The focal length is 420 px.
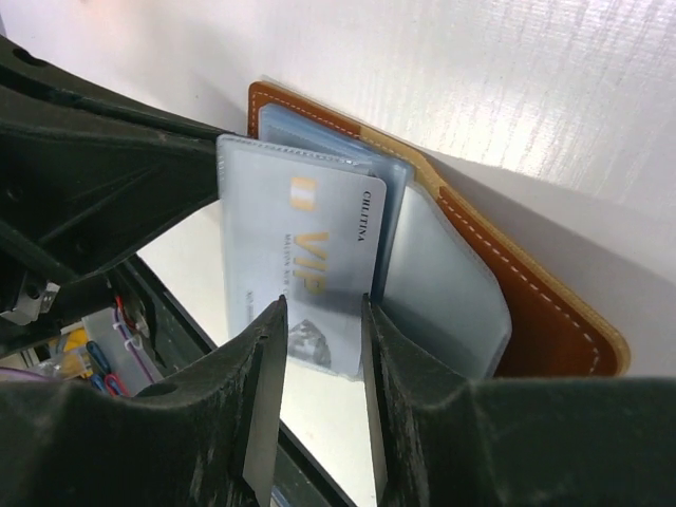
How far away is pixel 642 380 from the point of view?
0.035m

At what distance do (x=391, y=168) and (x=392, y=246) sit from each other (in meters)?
0.025

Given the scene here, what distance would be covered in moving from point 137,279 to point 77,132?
0.317 meters

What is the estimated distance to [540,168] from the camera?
0.326ft

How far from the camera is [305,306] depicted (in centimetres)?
16.0

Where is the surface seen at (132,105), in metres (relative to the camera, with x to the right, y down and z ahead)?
(-0.074, -0.054, 0.146)

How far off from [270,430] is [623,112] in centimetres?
11.1

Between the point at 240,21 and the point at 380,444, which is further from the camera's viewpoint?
the point at 240,21

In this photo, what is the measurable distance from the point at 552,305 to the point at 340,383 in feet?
0.389

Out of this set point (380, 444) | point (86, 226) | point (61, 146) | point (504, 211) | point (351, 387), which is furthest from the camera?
point (351, 387)

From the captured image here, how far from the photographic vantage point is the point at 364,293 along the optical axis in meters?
0.146

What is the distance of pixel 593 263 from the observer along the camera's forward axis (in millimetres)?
98

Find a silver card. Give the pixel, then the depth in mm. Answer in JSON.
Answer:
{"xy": [301, 254], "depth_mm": 149}

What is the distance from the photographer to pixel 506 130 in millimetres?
102

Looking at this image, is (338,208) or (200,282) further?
(200,282)

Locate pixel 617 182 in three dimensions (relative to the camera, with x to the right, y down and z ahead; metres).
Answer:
(0.060, -0.016, 0.089)

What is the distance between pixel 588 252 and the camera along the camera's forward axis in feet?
0.321

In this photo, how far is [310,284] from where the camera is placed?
0.154 metres
